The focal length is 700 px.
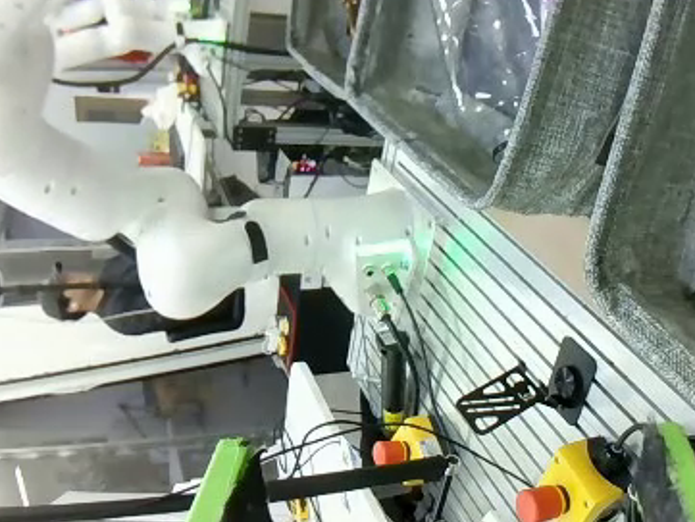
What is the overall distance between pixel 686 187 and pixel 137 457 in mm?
3515

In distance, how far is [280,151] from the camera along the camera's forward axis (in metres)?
2.562

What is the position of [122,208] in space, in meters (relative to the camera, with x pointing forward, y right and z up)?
(0.834, -0.279, 0.063)

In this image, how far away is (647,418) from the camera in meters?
0.596

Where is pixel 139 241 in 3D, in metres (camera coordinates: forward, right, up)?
(0.897, -0.275, 0.025)

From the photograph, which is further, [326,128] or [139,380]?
[139,380]

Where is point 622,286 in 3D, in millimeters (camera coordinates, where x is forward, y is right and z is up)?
(350, 145, -13)

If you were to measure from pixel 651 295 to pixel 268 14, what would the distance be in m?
2.210

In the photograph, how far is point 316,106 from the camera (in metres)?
2.644

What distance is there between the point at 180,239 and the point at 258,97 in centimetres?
169.5

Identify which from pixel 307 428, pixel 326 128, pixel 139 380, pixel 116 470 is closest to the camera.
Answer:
pixel 307 428

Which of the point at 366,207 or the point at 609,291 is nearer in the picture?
the point at 609,291

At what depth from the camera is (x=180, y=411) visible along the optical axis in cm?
375.5

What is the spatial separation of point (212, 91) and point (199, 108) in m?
0.201

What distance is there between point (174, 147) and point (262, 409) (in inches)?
62.34

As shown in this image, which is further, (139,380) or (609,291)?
(139,380)

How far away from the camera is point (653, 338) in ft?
1.030

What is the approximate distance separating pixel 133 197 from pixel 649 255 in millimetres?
655

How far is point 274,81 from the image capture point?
247.4 centimetres

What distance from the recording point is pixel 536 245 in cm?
53.1

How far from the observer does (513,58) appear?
0.532m

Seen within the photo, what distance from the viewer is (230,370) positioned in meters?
4.076

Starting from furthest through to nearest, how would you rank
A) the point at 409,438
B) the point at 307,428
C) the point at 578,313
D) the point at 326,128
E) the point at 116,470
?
the point at 116,470 > the point at 326,128 > the point at 307,428 > the point at 409,438 > the point at 578,313
